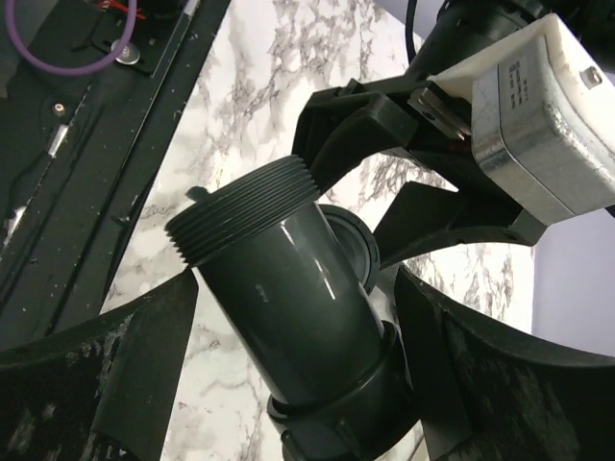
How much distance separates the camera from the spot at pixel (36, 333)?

Approximately 34.9 centimetres.

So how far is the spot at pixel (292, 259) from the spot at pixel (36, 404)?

I get 7.2 centimetres.

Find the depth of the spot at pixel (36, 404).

About 6.0 centimetres from the camera.

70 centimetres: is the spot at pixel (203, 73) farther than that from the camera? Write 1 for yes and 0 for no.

0

